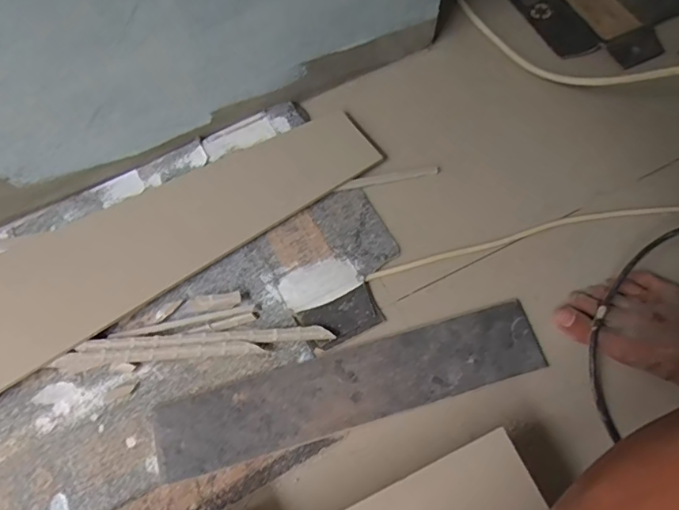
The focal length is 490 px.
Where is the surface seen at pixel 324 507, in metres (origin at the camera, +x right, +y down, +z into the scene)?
(-0.014, 0.234, 0.452)

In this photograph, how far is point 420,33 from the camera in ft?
2.032

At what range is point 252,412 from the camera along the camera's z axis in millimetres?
485

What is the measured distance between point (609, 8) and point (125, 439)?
79.2 centimetres

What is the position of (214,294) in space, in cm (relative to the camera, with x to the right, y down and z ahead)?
(-13.8, 4.3, 53.7)

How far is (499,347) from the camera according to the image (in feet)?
1.659

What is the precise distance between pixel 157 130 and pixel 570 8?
1.849ft

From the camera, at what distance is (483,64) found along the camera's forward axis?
25.14 inches

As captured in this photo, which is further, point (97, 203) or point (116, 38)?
point (97, 203)

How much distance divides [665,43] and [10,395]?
0.880m

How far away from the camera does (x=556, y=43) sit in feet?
2.137

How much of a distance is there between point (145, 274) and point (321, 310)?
1.819 feet

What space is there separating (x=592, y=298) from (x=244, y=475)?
402 mm

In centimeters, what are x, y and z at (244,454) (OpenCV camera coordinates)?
(-9.3, 19.4, 47.2)

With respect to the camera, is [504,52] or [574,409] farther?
[504,52]

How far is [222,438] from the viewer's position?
47.6 centimetres

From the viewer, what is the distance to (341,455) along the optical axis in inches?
18.69

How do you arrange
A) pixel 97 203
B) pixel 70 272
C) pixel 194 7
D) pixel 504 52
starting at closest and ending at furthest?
pixel 194 7
pixel 97 203
pixel 504 52
pixel 70 272

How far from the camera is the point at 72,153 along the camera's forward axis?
1.720ft

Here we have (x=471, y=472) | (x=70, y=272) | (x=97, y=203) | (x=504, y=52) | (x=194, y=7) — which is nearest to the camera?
(x=471, y=472)

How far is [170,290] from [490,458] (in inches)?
14.32

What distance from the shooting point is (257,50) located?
52.5 centimetres

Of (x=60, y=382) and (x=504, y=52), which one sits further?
(x=504, y=52)
